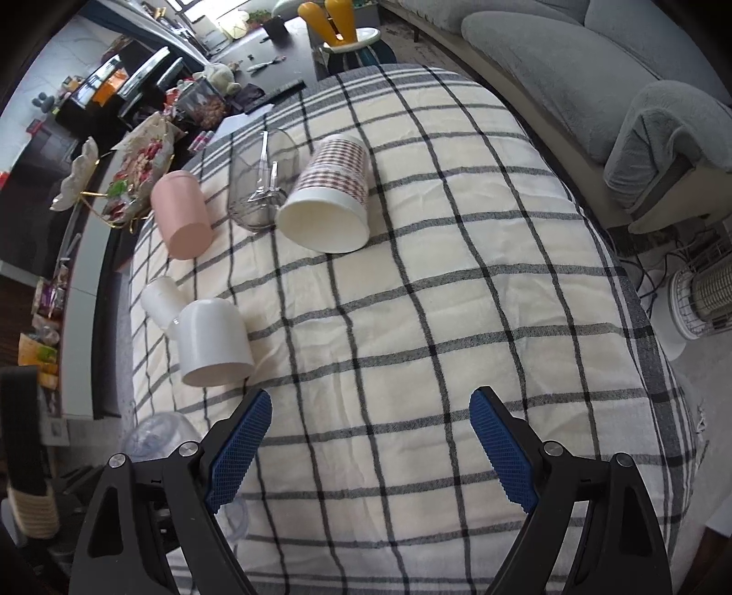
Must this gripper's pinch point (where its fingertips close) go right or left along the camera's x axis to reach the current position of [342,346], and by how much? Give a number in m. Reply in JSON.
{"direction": "left", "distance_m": 0.023}

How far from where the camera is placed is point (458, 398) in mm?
190

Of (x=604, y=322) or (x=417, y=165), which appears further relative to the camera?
(x=417, y=165)

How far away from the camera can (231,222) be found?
290 millimetres

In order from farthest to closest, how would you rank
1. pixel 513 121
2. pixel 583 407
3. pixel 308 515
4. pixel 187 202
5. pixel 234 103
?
1. pixel 234 103
2. pixel 187 202
3. pixel 513 121
4. pixel 308 515
5. pixel 583 407

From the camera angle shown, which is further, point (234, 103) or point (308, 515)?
point (234, 103)

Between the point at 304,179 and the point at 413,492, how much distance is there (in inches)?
9.89

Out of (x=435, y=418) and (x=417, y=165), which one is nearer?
(x=435, y=418)

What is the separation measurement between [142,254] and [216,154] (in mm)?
199

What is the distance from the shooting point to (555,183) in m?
0.200

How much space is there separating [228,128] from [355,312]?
605 mm

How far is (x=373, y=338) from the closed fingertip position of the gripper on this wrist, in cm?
8.9

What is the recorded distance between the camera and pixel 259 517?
8.04 inches

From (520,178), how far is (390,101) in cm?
18.4

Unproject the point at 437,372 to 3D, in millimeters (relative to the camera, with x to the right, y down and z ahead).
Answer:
(49, 42, 198)

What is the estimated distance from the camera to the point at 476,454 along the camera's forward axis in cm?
17.7

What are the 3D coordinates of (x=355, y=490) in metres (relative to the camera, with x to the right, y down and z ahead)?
(-0.011, 0.138, 0.192)

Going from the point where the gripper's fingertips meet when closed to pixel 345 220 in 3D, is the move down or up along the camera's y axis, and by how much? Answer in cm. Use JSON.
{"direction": "up", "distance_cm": 10.4}

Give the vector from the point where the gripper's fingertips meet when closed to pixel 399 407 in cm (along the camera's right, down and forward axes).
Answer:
(2.0, 3.1, 7.0)

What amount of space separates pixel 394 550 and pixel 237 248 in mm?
329

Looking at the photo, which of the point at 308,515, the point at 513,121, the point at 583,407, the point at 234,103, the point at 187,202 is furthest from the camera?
the point at 234,103

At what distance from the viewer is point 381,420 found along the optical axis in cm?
20.1

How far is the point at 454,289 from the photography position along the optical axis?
0.207 meters

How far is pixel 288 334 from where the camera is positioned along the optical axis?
23.5 centimetres

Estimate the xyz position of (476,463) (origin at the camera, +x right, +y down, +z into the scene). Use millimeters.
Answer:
(77, 108, 175)

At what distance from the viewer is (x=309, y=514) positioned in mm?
195

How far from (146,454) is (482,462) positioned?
0.854 ft
